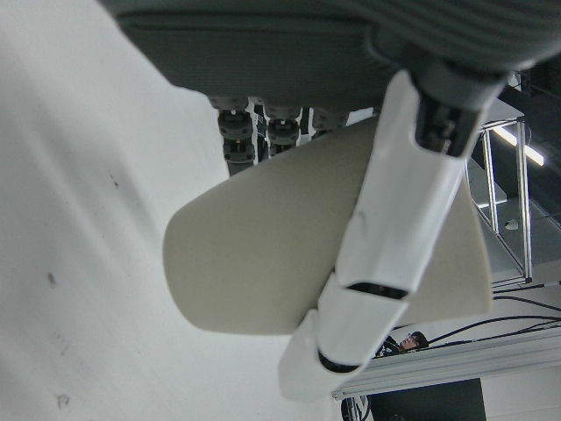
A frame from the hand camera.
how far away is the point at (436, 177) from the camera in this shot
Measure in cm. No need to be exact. About 8 centimeters.
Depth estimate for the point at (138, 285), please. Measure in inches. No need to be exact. About 11 inches.
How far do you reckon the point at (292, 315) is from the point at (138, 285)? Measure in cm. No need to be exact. About 19 centimeters.
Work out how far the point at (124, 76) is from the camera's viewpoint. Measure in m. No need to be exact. About 0.33 meters.
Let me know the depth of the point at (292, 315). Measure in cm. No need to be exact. About 12 centimeters.
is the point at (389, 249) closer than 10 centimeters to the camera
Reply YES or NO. YES.
